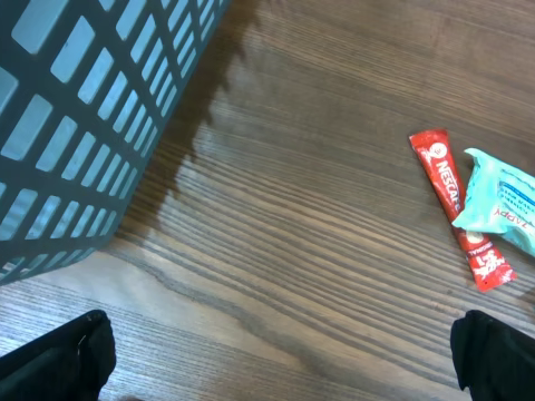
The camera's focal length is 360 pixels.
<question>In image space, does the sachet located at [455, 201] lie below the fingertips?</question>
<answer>No.</answer>
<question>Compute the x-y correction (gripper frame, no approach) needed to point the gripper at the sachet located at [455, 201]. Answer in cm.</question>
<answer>15.1 cm right, 7.1 cm down.</answer>
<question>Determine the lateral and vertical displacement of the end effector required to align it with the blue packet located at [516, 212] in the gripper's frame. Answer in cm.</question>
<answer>19.3 cm right, 7.0 cm down.</answer>
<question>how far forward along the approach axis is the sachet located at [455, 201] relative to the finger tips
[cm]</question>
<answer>Roughly 22.3 cm.</answer>
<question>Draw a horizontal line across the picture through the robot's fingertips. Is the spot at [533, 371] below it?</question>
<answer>Yes.</answer>
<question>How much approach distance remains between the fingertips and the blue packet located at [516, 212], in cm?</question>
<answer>Roughly 19.9 cm.</answer>
